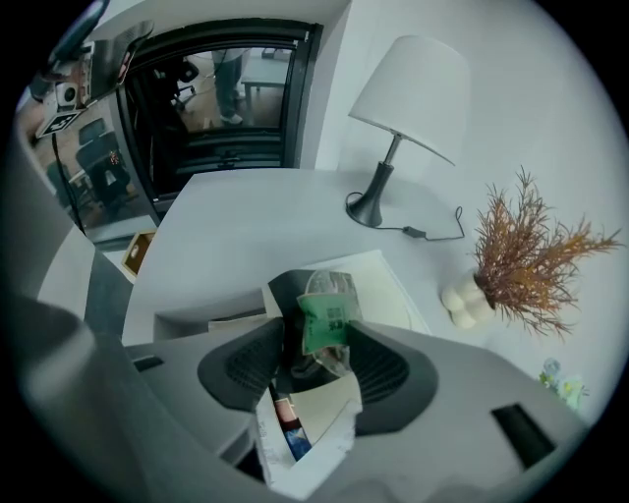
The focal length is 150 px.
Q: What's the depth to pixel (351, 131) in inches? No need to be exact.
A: 16 in
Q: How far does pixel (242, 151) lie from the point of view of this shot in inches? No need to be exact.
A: 37 in
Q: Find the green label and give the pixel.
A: (326, 319)
